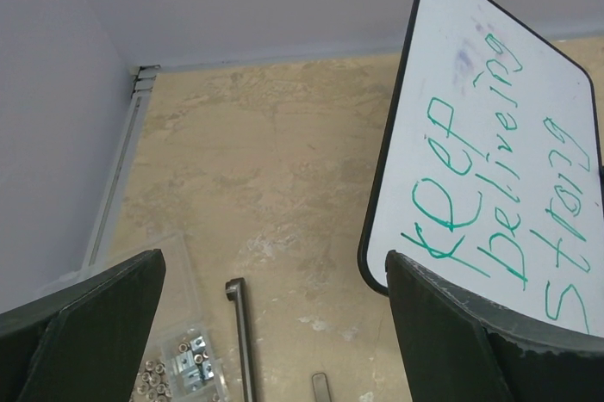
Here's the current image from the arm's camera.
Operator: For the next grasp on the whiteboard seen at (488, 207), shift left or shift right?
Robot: right
